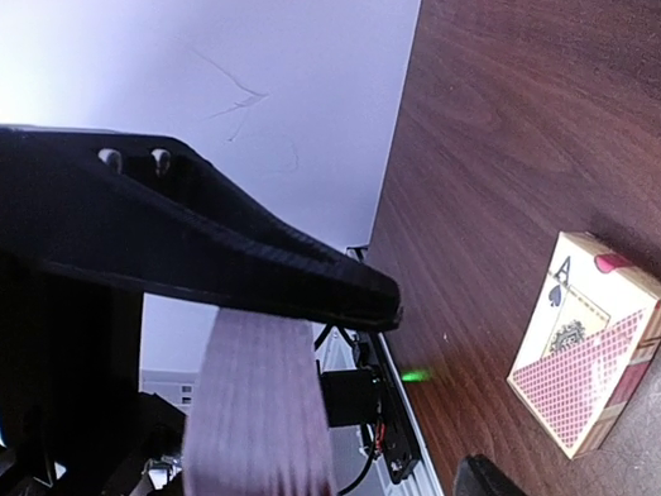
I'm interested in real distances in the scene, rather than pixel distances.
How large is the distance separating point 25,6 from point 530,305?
55.2 centimetres

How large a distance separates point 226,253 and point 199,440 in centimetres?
3.5

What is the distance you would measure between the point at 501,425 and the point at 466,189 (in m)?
0.172

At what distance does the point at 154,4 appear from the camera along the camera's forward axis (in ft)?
1.222

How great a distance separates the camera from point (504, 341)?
258 millimetres

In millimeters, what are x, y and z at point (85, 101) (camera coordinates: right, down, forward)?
(-283, -169, 421)

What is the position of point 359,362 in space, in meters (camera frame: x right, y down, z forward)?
(0.035, 0.138, 0.506)

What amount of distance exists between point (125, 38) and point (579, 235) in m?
0.454

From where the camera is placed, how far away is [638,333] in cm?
13.7

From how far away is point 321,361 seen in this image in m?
0.657

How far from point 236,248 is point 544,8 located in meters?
0.244

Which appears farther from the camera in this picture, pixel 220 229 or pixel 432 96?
pixel 432 96

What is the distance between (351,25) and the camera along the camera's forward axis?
0.408 m

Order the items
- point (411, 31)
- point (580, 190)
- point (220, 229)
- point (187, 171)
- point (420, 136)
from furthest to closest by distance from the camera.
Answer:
point (411, 31) > point (420, 136) > point (580, 190) > point (187, 171) > point (220, 229)

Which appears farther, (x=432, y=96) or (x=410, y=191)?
(x=410, y=191)

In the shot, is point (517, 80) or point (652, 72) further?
point (517, 80)

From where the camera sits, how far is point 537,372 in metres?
0.197

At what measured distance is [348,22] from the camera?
15.99 inches

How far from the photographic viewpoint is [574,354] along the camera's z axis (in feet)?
0.565

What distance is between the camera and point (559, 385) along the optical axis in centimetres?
18.0

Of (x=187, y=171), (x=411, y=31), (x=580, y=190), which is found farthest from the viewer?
(x=411, y=31)

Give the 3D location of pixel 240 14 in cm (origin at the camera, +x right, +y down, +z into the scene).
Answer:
(-9.3, -24.2, 39.4)

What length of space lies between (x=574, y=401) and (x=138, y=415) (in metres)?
0.184
